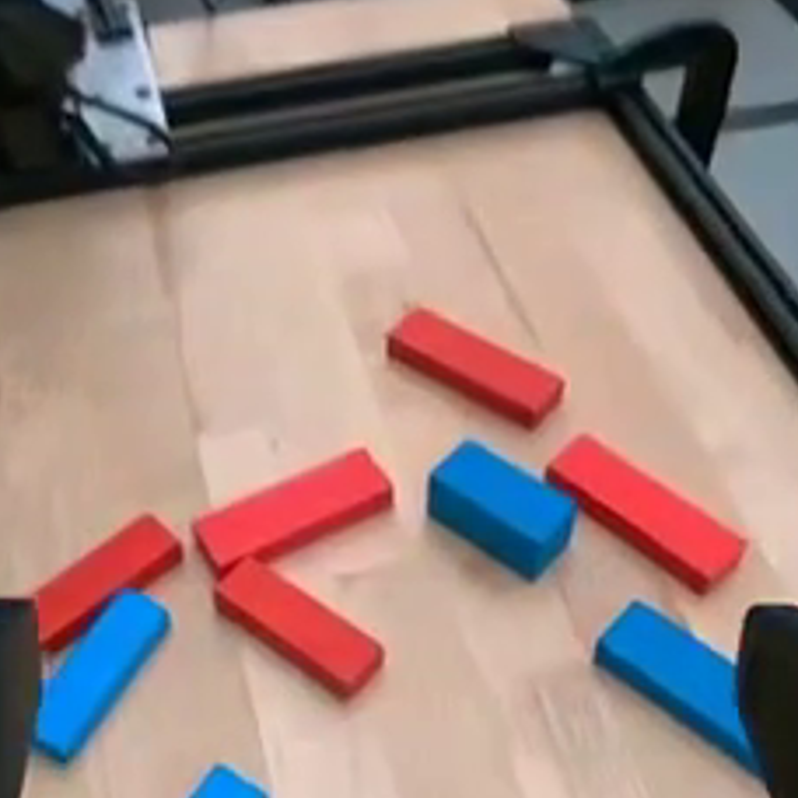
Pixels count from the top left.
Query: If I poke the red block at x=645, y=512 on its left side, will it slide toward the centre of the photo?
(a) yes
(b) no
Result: b
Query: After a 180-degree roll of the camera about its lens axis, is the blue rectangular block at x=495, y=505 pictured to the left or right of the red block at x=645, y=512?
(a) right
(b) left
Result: a
